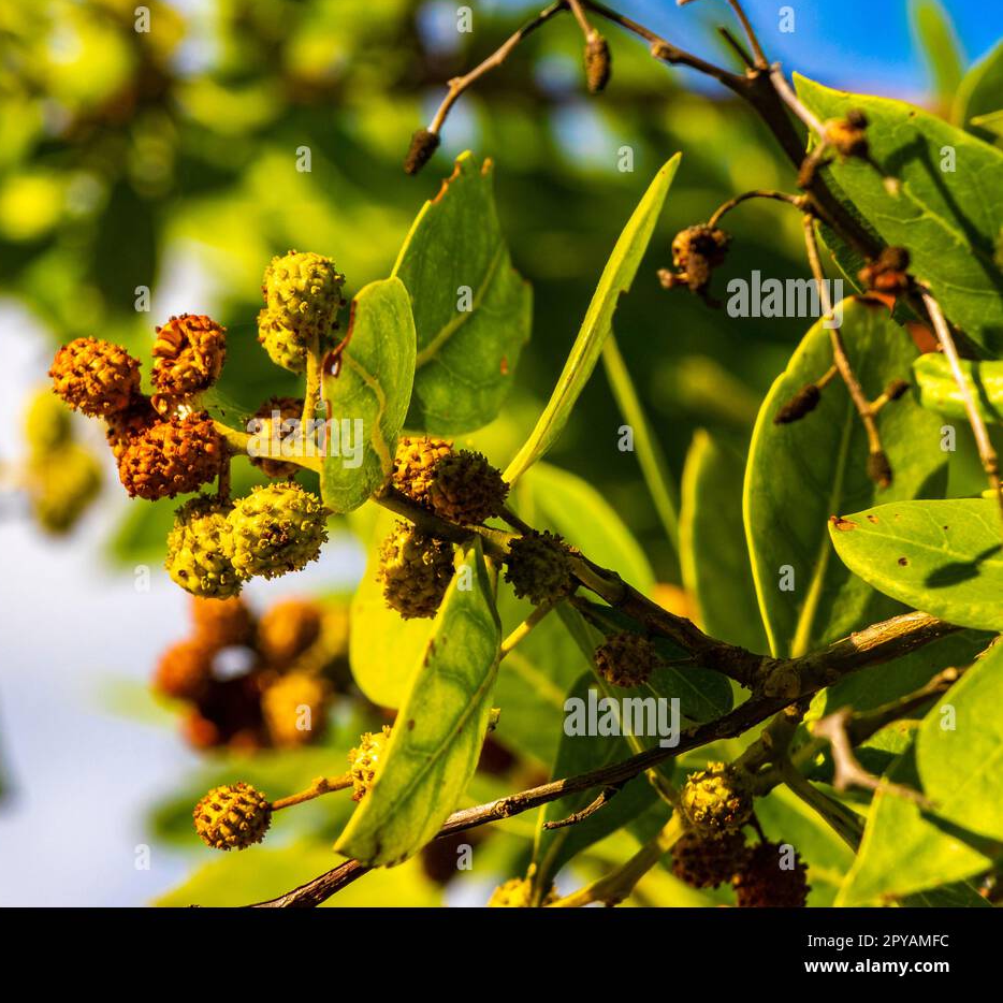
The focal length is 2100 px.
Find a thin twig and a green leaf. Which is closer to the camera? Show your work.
Thin twig: at (845, 366), depth ≈ 23.3 cm
Green leaf: at (830, 482), depth ≈ 27.4 cm
Depths: 23.3 < 27.4
Answer: thin twig
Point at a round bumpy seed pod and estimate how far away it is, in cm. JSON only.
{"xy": [202, 551], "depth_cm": 23.0}
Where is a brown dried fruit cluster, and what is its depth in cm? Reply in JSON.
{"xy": [264, 679], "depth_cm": 34.9}
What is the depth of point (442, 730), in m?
0.221
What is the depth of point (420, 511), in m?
0.231
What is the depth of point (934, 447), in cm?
26.6
